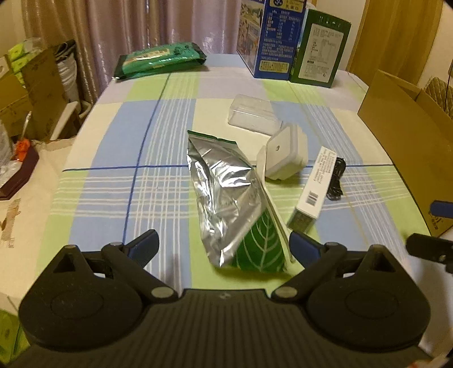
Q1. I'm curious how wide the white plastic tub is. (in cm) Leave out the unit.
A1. 7.5

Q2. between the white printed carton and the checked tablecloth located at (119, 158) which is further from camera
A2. checked tablecloth

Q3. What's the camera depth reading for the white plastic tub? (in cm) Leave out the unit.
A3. 23.8

